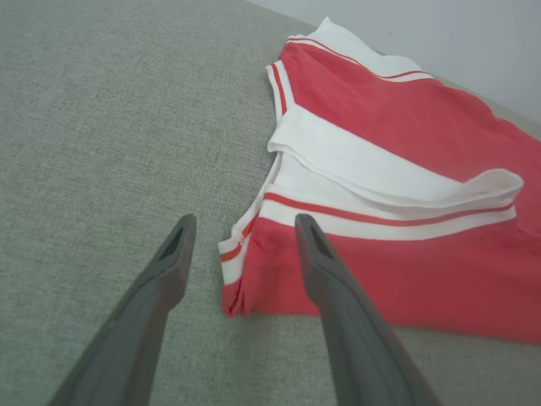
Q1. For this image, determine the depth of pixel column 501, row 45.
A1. From the lens, pixel column 501, row 45 is about 59.4 centimeters away.

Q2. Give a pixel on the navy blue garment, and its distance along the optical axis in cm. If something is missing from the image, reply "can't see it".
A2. can't see it

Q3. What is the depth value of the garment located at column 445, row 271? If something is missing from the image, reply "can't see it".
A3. The garment located at column 445, row 271 lies at roughly 16.3 centimeters from the camera.

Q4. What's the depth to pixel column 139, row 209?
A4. In camera coordinates, pixel column 139, row 209 has a depth of 12.7 centimeters.

